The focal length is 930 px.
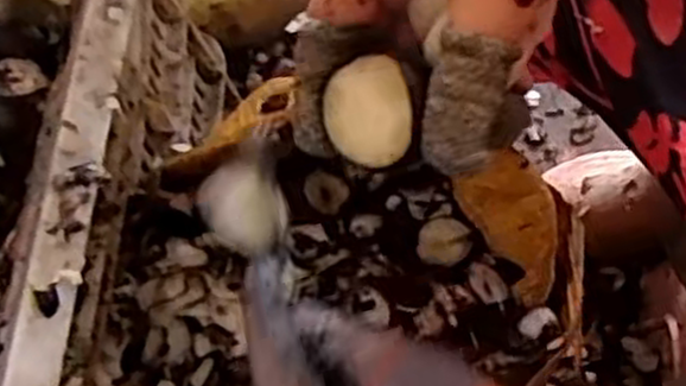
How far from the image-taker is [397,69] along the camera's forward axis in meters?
0.295

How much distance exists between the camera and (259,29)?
0.801 metres

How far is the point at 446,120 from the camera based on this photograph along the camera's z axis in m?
0.285

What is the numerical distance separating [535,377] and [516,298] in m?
0.053

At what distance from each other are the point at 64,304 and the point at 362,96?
6.18 inches

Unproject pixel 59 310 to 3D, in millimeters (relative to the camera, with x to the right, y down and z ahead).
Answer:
(-107, 46, 384)

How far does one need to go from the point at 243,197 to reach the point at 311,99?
68mm

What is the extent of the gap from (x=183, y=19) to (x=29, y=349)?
1.103 ft

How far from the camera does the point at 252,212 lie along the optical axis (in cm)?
37.2

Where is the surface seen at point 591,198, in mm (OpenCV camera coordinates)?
(188, 4, 685)

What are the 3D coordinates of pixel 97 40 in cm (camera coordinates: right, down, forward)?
(-10.3, -6.6, 42.9)

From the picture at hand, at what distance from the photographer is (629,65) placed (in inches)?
15.50

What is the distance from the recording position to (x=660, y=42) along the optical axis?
1.274 feet

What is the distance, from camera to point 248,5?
76.7 cm

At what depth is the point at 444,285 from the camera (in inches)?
21.70

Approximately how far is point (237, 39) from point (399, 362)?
0.533m

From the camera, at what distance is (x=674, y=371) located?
1.751ft

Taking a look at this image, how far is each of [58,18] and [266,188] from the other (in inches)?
9.58
